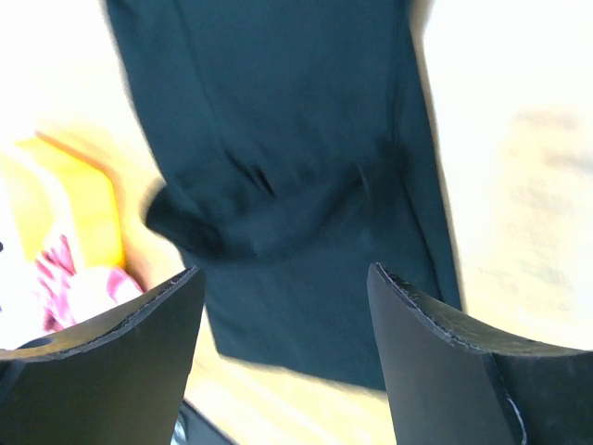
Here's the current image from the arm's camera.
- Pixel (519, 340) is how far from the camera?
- Estimated at 7.3cm.
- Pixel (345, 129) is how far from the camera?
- Estimated at 22.6cm.
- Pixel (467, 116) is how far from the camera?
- Estimated at 19.3cm.
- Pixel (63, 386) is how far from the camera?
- Estimated at 6.0cm.
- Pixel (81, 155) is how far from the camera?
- Estimated at 51.0cm.
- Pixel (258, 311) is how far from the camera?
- Estimated at 33.4cm.
